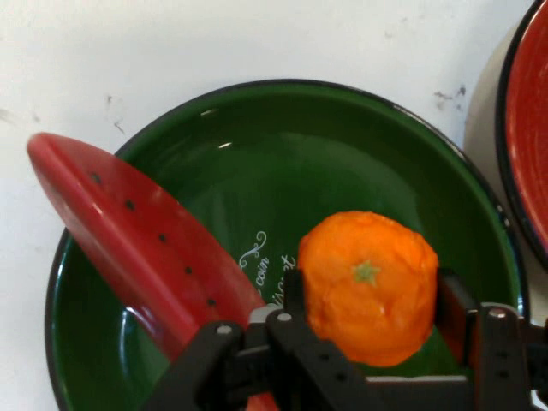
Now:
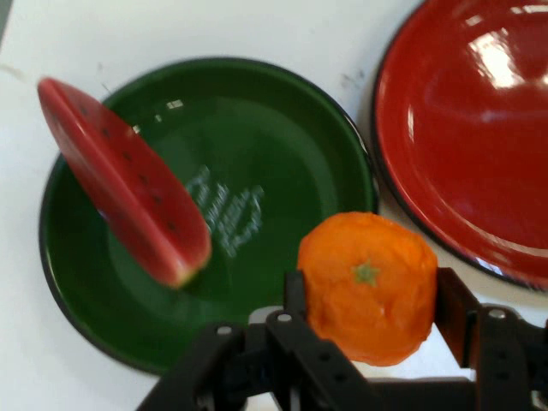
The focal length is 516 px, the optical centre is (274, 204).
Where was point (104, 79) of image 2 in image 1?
[117, 115]
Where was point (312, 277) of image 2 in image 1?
moved
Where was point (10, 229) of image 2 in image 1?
[8, 330]
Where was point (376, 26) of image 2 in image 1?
[476, 23]
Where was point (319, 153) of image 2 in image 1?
[420, 206]
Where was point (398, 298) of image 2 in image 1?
moved
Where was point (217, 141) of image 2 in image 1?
[274, 195]
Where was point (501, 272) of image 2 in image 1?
out of view
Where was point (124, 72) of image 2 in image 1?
[141, 106]
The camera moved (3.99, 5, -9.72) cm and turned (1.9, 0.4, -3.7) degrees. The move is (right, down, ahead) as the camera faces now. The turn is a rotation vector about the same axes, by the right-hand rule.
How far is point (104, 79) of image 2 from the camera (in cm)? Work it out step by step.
In image 1: (117, 115)
Lens distortion: small
Without the rotation = (117, 115) rotated by (-1.9, -0.4, 3.7) degrees = (119, 122)
Disparity in y = 122 - 79 = 43 px
Pixels from centre = 122 - 204 = -82 px
Depth = (focal length · move down - pixels from centre · move ahead) / disparity = (516 · 5 - (-82) · (-9.72)) / 43 = (2580 - 797.04) / 43 = 1782.96 / 43 = 41.5 cm
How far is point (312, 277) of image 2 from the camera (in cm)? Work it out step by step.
In image 1: it moved, so can't triangulate
Depth ≈ 17.6 cm
